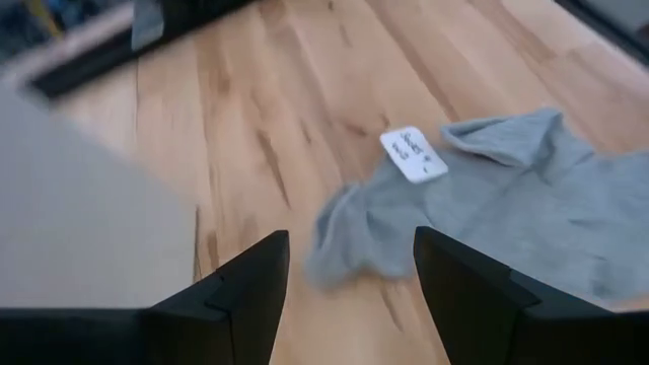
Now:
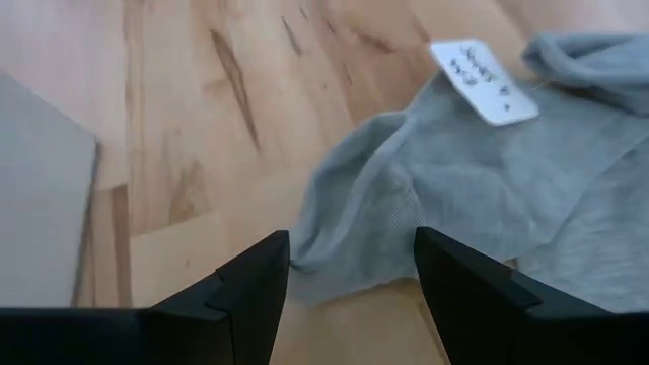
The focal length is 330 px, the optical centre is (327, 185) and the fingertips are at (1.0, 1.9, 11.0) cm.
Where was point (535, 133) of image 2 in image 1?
[445, 183]
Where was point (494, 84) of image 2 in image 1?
[421, 155]
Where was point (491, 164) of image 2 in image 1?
[418, 204]
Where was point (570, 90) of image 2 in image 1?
[469, 154]
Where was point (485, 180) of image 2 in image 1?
[412, 214]
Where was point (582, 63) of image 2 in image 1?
[463, 140]
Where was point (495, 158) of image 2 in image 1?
[421, 200]
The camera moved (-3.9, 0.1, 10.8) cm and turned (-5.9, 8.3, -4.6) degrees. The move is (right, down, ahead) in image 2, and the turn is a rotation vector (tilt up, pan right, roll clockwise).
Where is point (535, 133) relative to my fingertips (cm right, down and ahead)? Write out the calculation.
In image 1: (445, 183)
Lens distortion: small
Corrected for the turn = (445, 183) rotated by (5.9, -8.3, 4.6) degrees = (395, 157)
Shift in x = 395 - 535 = -140 px
Pixels from centre = 395 - 327 = 68 px
Depth = (focal length * move right - pixels from centre * move ahead) / shift = (330 * (-3.9) - 68 * 10.8) / (-140) = (-1287 - 734.4) / (-140) = -2021.4 / (-140) = 14.4 cm
Right of the camera = (x - centre x) * depth / focal length = (535 - 327) * 14.4 / 330 = 9.1 cm
Down from the camera = (y - centre y) * depth / focal length = (133 - 185) * 14.4 / 330 = -2.3 cm
From the fingertips = (right, down, depth) - fingertips = (9.1, -2.3, 14.4) - (1.0, 1.9, 11.0) = (8.1, -4.2, 3.4) cm
If I closed now, would that point be between the fingertips? no
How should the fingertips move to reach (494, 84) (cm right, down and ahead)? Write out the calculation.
In image 1: (421, 155)
Lens distortion: small
Corrected for the turn = (421, 155) rotated by (5.9, -8.3, 4.6) degrees = (375, 127)
Shift in x = 375 - 494 = -119 px
Pixels from centre = 375 - 327 = 48 px
Depth = (focal length * move right - pixels from centre * move ahead) / shift = (330 * (-3.9) - 48 * 10.8) / (-119) = (-1287 - 518.4) / (-119) = -1805.4 / (-119) = 15.2 cm
Right of the camera = (x - centre x) * depth / focal length = (494 - 327) * 15.2 / 330 = 7.7 cm
Down from the camera = (y - centre y) * depth / focal length = (84 - 185) * 15.2 / 330 = -4.7 cm
From the fingertips = (right, down, depth) - fingertips = (7.7, -4.7, 15.2) - (1.0, 1.9, 11.0) = (6.7, -6.6, 4.2) cm
If I closed now, would that point be between the fingertips? no
